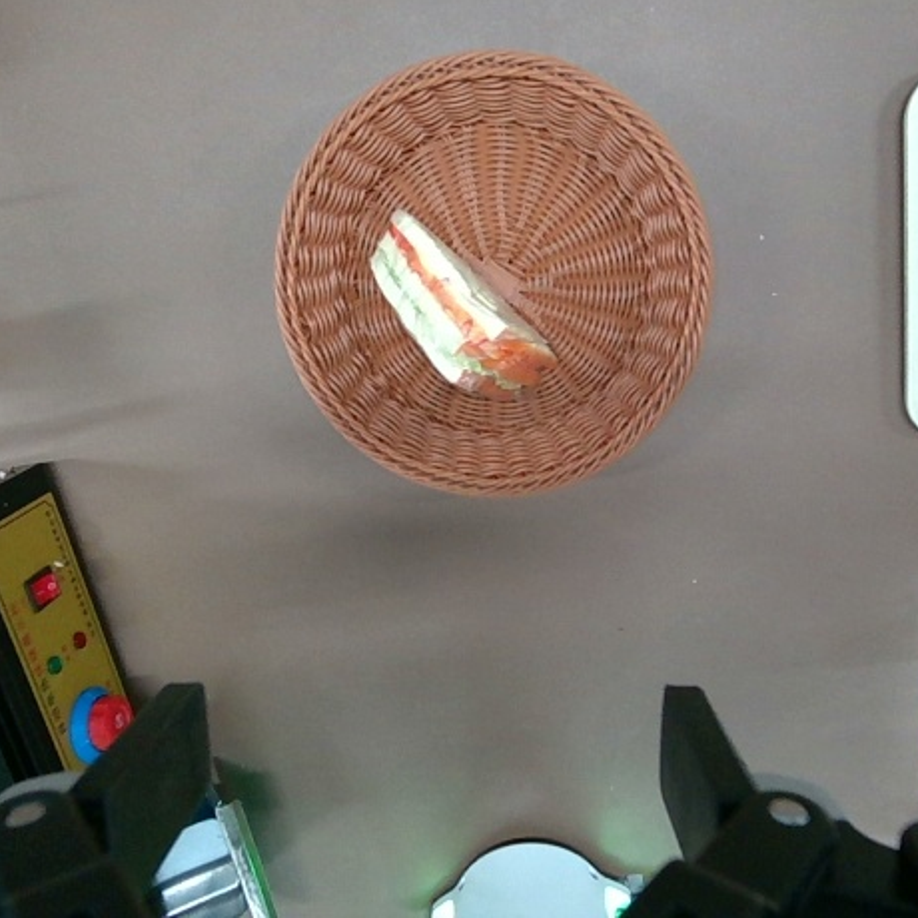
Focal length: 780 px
**Question:** With 0.22 meters more along my pointing direction, would I still be short of the sandwich? Format: JSON
**Answer:** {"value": true}

**Question:** With 0.9 meters more along my pointing direction, would I still be short of the basket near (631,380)? Format: JSON
**Answer:** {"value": false}

**Question:** how far is the sandwich off the gripper line vertically in the hand cam
Answer in meters. Format: JSON Count up as positive.
**Answer:** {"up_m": 0.087}

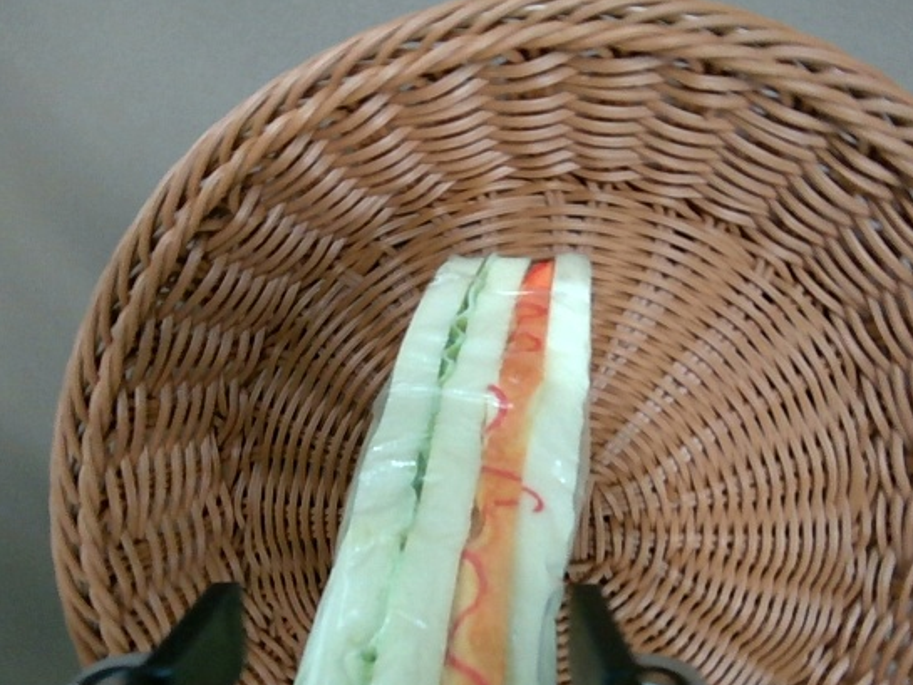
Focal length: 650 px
**Question:** how far is the sandwich near (479,535) off the gripper line vertically in the hand cam
Answer in meters. Format: JSON Count up as positive.
**Answer:** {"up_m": 0.027}

